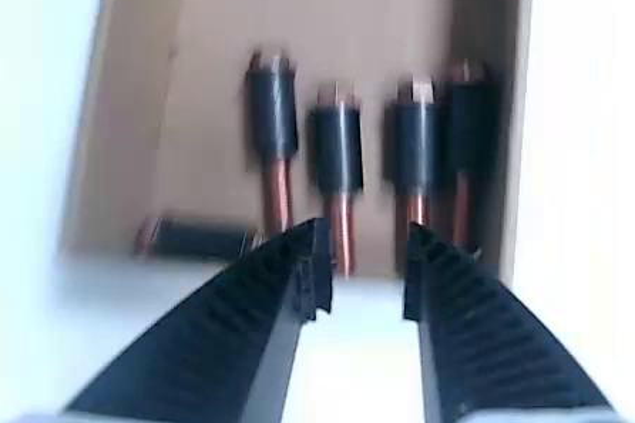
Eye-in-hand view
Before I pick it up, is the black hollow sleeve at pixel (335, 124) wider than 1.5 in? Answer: No.
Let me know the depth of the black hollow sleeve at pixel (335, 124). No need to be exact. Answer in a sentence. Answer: Looking through the camera, the black hollow sleeve at pixel (335, 124) is about 10 in away.
